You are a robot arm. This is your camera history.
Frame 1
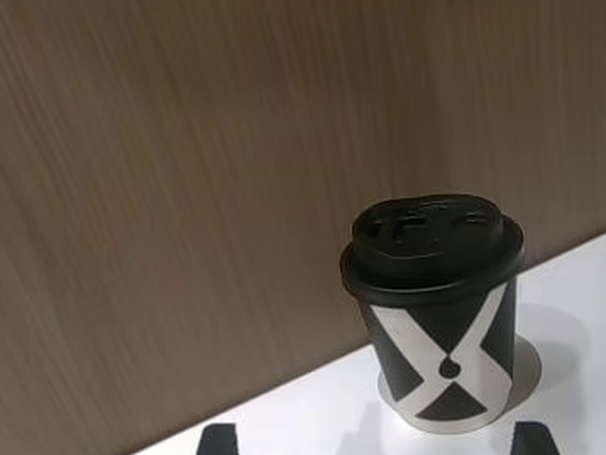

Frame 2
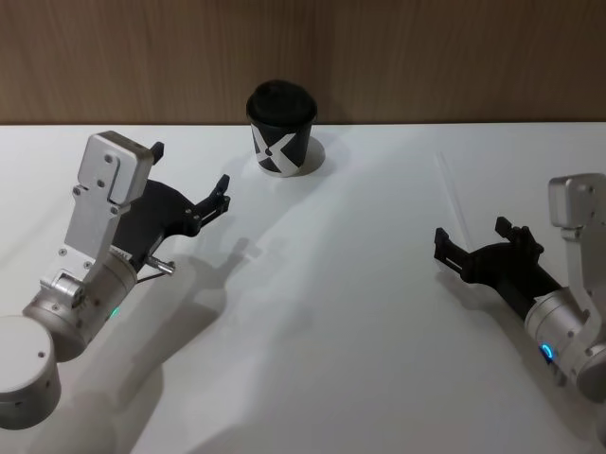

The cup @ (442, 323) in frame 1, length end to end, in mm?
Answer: Approximately 121 millimeters.
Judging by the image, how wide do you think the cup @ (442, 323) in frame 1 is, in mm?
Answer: Approximately 71 millimeters.
